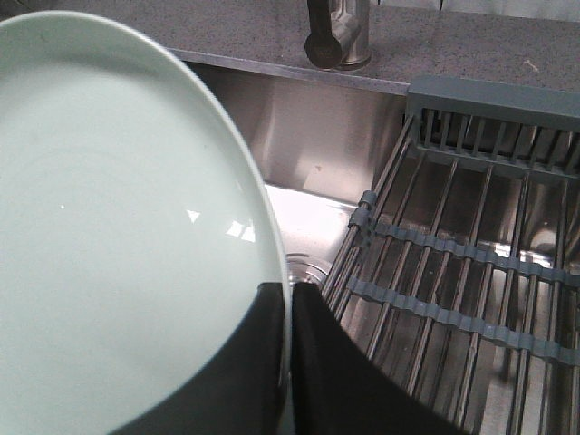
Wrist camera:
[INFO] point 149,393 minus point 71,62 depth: -2.9 centimetres
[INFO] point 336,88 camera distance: 50.5 centimetres
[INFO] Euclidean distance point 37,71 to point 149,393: 13.1 centimetres
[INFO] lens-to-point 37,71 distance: 17.9 centimetres
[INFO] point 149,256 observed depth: 15.8 centimetres
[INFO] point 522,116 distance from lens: 42.0 centimetres
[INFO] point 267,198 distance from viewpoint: 14.2 centimetres
